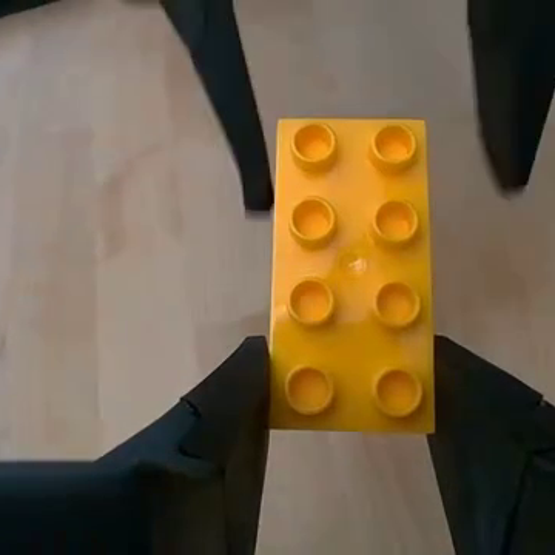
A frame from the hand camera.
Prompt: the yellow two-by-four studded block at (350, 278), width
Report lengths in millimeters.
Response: 31 millimeters

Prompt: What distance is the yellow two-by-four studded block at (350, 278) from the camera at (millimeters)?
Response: Roughly 97 millimeters from the viewpoint.

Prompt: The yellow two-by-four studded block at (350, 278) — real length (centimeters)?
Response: It's 6.3 centimeters long.

